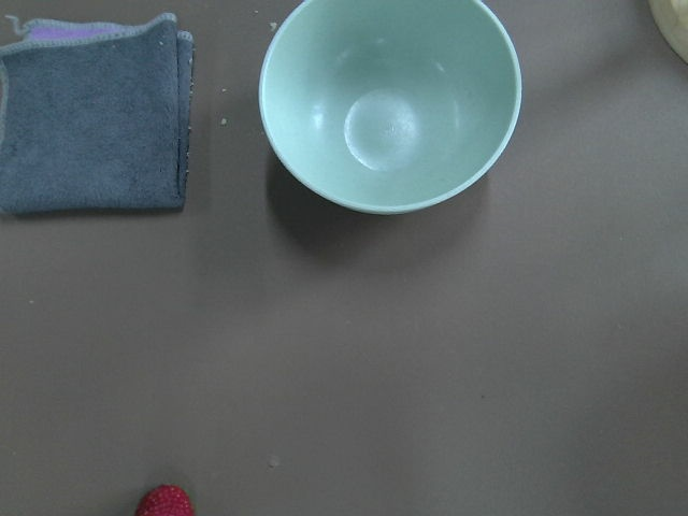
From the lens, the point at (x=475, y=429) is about 28.0 cm away.
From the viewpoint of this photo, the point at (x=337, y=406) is 28.8 cm away.
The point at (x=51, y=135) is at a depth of 31.7 cm.
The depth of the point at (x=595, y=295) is 28.7 cm.
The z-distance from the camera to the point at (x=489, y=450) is 27.8 cm.
